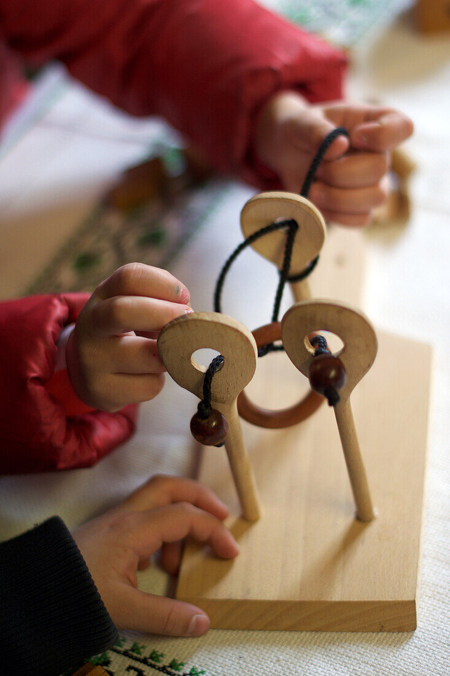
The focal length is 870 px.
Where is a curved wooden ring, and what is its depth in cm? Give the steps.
Position in the image: (282, 413)
Edges: (264, 326), (280, 427)
Apparent span = sqrt((280 - 264)^2 + (427 - 326)^2) = 102 px
Real span: about 5.0 cm
Depth = focal length * real span / apparent span = 870 * 5.0 / 102 = 42.6 cm
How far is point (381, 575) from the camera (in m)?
0.41
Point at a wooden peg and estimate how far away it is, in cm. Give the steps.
Position in the image: (354, 371)
Edges: (320, 300), (370, 519)
Apparent span = sqrt((370 - 320)^2 + (519 - 300)^2) = 225 px
Real span: about 9.2 cm
Depth = focal length * real span / apparent span = 870 * 9.2 / 225 = 35.6 cm
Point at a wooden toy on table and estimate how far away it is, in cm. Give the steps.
Position in the image: (310, 463)
Edges: (293, 196), (320, 628)
Apparent span = sqrt((320 - 293)^2 + (628 - 196)^2) = 433 px
Real span: about 21.0 cm
Depth = focal length * real span / apparent span = 870 * 21.0 / 433 = 42.2 cm
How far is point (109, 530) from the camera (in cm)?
42.6
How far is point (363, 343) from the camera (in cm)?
35.2
